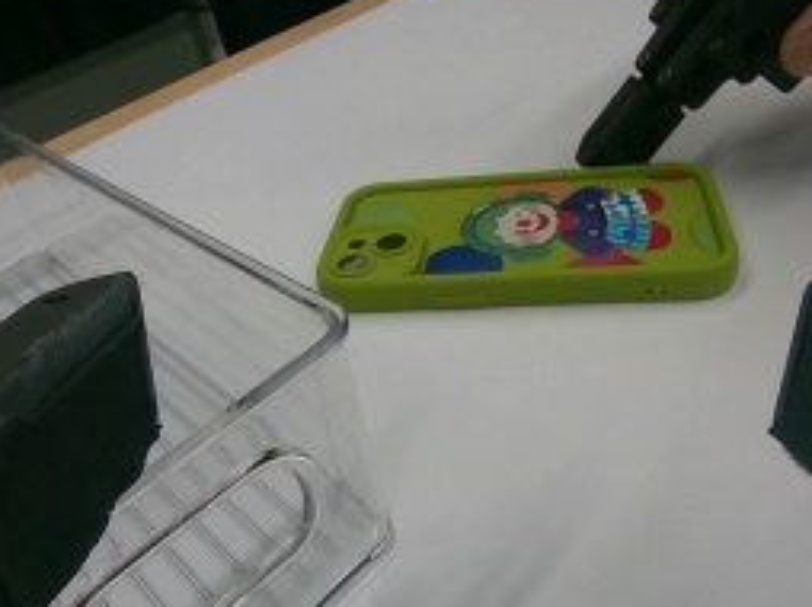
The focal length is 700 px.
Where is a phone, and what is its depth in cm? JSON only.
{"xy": [596, 234], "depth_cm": 25.9}
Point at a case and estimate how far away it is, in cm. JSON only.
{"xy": [247, 525], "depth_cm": 19.4}
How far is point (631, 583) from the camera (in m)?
0.168
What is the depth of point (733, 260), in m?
0.235
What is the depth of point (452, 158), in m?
0.347
